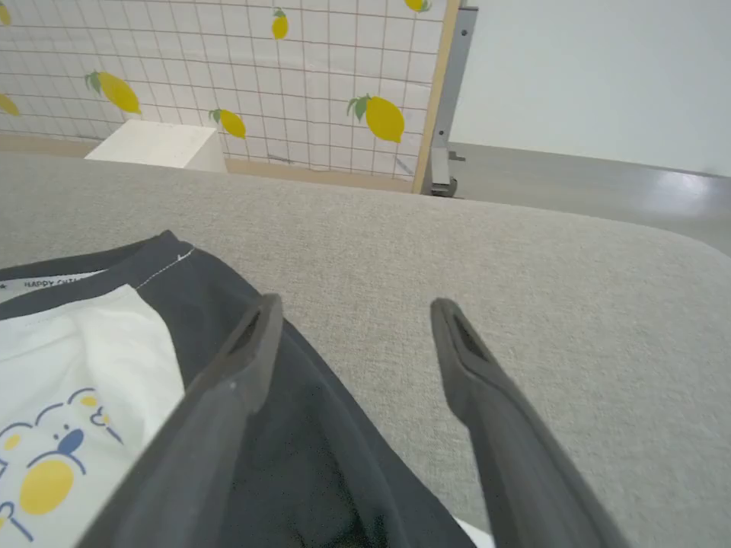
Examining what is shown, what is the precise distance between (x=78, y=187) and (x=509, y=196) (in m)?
0.92

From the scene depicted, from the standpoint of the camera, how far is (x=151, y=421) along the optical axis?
172 millimetres

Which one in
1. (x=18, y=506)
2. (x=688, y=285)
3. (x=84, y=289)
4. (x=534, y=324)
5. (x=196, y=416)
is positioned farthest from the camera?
(x=688, y=285)

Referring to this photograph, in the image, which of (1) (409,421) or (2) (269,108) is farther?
(2) (269,108)

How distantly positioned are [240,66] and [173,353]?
0.71 meters

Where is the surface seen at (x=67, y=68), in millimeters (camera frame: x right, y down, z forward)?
(-648, -450, 756)

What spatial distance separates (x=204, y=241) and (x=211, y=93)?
0.65 meters

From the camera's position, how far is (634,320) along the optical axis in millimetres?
263

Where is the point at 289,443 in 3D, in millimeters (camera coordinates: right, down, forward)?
(-36, 81, 177)

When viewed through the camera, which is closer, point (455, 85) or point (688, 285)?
point (688, 285)

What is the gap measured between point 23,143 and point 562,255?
1266 millimetres

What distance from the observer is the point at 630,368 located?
0.769ft

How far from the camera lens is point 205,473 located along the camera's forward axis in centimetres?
6.2

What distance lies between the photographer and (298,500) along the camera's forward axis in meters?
0.16

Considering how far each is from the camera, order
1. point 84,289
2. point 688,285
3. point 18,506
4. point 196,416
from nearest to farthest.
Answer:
point 196,416 < point 18,506 < point 84,289 < point 688,285

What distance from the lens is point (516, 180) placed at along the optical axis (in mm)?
1034

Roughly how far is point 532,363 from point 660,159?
102.2 cm

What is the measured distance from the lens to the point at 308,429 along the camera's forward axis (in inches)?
7.09

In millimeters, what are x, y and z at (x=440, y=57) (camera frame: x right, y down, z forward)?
(135, -388, 675)

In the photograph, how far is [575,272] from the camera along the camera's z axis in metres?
0.29

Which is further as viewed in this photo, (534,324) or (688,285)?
(688,285)

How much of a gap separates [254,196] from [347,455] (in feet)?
0.77

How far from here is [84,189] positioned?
308mm
